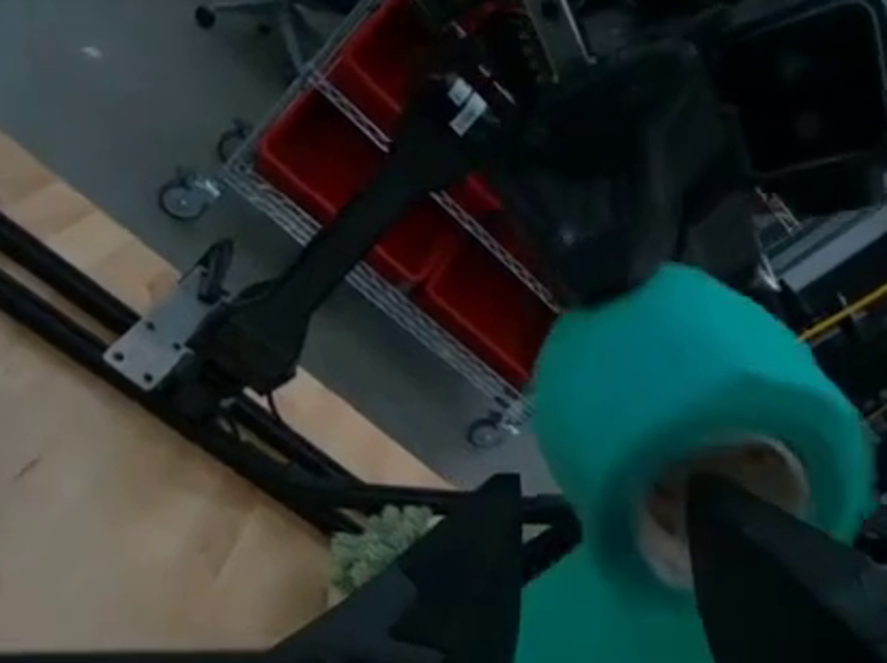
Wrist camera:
Prompt: Left or right of the gripper: the roll?
Response: right

Prompt: How far ahead, along the approach direction, is the roll from the gripper fingers?
Response: 0.6 in

Prompt: Determine the vertical component, in the gripper camera image, of the roll's offset from the gripper's pointing line.
Response: up 0.6 in

